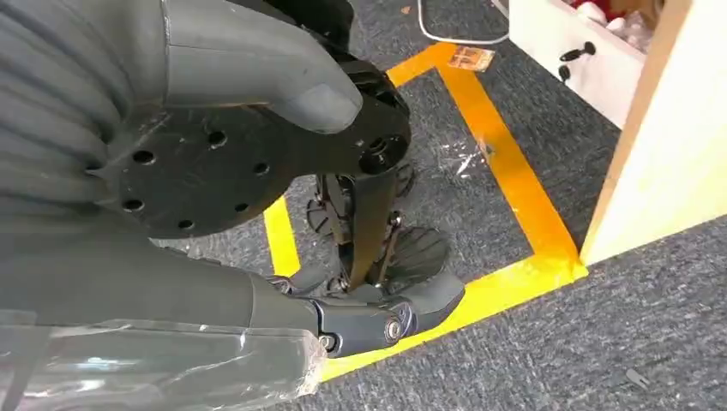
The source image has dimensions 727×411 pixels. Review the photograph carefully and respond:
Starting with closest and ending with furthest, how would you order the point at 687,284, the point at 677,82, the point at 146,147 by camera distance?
the point at 146,147
the point at 677,82
the point at 687,284

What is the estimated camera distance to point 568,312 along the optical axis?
1.661 feet

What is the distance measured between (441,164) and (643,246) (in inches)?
12.54

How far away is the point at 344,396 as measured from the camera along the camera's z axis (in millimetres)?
573

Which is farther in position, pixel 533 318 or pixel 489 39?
pixel 489 39

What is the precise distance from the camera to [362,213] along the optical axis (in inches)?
15.19

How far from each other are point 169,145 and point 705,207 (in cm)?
55.9

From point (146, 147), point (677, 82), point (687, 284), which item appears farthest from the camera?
point (687, 284)

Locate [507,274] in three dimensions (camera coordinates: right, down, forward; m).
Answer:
(0.214, 0.099, 0.553)

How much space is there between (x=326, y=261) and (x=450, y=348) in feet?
0.86

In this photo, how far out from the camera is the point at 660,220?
1.411ft

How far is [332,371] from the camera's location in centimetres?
59.2

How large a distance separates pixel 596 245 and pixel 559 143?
210mm

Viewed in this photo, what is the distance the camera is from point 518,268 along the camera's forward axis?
55.0 cm

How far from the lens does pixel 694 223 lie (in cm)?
48.4

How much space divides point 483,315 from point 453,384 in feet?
0.35

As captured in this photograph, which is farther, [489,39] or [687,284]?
[489,39]

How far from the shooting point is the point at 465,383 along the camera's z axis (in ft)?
1.71

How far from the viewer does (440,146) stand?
0.67m

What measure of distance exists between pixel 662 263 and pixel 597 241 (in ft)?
0.45

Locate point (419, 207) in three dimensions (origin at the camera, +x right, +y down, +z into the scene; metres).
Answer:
(0.096, -0.001, 0.645)

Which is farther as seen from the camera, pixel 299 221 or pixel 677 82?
pixel 299 221

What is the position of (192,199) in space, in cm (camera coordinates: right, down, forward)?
(-8.9, -0.4, 19.1)
